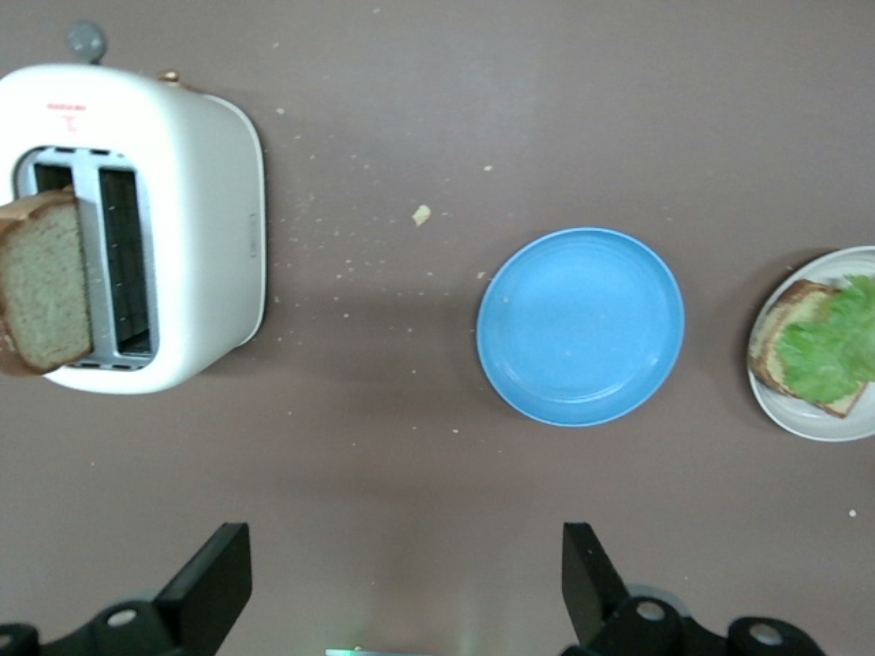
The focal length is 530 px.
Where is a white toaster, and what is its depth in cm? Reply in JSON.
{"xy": [159, 157], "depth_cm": 33.9}
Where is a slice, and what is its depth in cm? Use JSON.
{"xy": [44, 297], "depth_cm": 32.5}
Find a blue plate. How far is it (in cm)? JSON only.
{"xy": [581, 313], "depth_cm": 52.3}
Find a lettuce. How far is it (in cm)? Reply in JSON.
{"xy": [827, 354], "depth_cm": 49.2}
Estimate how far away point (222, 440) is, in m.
0.568
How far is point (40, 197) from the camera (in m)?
0.327
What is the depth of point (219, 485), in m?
0.583
